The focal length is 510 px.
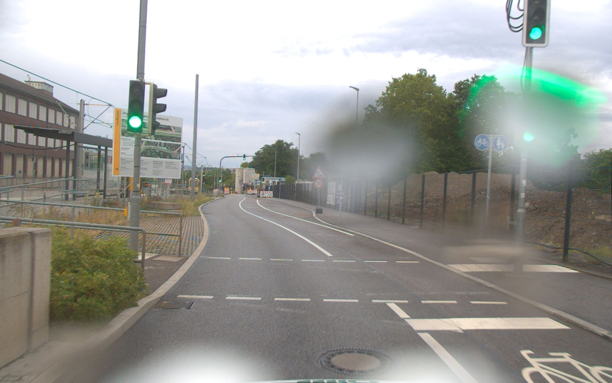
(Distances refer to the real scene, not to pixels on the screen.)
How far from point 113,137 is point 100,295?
19542mm

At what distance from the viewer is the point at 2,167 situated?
259 ft

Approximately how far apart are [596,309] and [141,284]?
18.9 feet

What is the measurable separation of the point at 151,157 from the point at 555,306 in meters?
21.8

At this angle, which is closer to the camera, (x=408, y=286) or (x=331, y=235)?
(x=408, y=286)

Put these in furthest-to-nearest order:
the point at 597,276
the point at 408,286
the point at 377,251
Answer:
the point at 377,251, the point at 597,276, the point at 408,286

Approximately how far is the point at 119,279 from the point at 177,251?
5949 mm

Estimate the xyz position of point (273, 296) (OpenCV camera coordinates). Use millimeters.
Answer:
(-546, 1495, 7455)

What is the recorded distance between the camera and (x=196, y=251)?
12.2 meters

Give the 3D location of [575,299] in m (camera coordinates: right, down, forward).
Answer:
(3.63, 1.45, 7.05)

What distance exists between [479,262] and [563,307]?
3.99 meters

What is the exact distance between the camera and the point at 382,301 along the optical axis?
7154 mm

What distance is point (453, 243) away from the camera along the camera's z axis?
14512 mm

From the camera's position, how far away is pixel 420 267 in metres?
10.3

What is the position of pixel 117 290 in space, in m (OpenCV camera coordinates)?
(-2.31, 1.16, 6.14)

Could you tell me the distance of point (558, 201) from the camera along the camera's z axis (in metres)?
36.6

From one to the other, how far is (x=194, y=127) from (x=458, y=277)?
35.4 meters

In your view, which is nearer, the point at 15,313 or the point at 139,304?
the point at 15,313

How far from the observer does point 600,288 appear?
793 centimetres

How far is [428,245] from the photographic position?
45.6ft

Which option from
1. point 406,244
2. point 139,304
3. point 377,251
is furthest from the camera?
point 406,244

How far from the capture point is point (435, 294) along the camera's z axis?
7.61m
